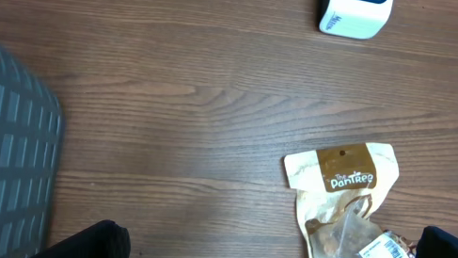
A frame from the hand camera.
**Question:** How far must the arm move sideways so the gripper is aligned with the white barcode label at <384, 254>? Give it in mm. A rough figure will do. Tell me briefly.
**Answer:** Just about 139mm right.

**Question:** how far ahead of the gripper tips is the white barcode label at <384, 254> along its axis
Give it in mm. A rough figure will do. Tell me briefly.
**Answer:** 195mm.

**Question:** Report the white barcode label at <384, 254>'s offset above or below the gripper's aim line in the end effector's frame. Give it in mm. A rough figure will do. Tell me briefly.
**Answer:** Go 223mm down.

